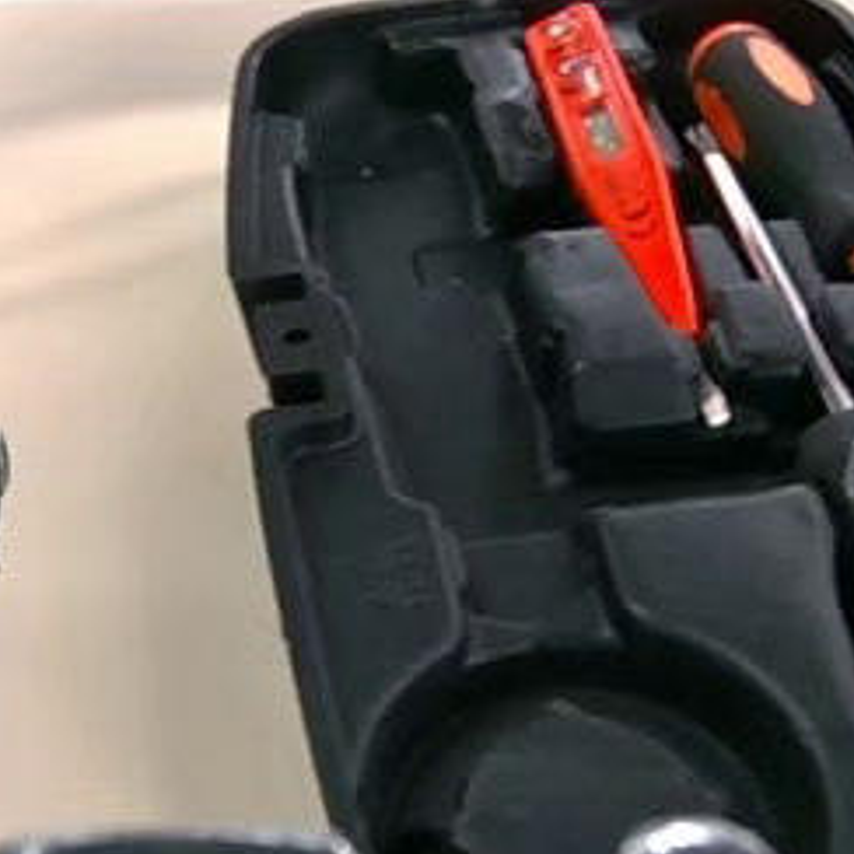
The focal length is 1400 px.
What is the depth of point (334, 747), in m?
0.177
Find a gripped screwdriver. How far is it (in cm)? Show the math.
Pixel: (603, 127)
Edge pixels: (582, 195), (664, 163)
Span in the image = sqrt((664 - 582)**2 + (195 - 163)**2) = 88 px
Real span ~ 1.7 cm
Distance from the camera = focal length * real span / span in the image = 1400 * 1.7 / 88 = 27.0 cm
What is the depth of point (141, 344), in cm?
28.2
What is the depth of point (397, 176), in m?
0.303
